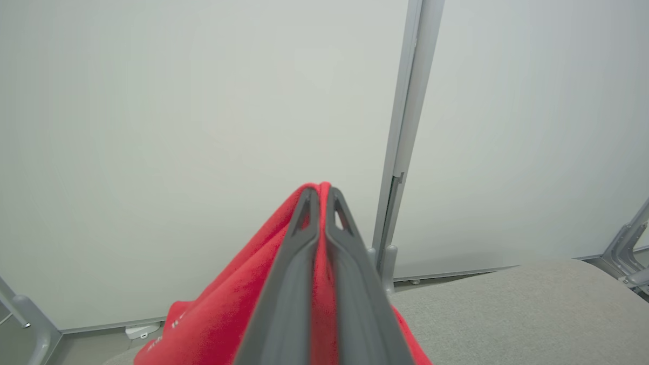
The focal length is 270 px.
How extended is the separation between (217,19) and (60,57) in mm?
216

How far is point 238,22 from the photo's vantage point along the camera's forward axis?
34.1cm

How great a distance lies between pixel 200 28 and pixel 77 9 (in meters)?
0.15

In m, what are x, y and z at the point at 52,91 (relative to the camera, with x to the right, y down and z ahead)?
(-0.379, -0.127, 0.346)

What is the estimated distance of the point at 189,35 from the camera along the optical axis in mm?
341

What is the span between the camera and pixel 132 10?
31.8 cm

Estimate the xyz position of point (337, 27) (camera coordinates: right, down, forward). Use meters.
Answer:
(0.018, -0.218, 0.362)

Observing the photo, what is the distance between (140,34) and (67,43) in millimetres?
96

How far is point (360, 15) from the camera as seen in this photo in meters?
0.36

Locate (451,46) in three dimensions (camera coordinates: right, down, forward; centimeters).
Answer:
(20.2, -21.8, 40.7)

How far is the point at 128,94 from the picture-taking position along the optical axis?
36.6 cm

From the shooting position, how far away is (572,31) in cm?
40.7

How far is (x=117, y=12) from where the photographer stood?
12.43 inches

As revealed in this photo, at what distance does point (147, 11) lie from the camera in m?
0.32

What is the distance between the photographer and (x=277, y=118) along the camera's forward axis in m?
0.42

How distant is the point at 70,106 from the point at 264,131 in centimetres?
27.5
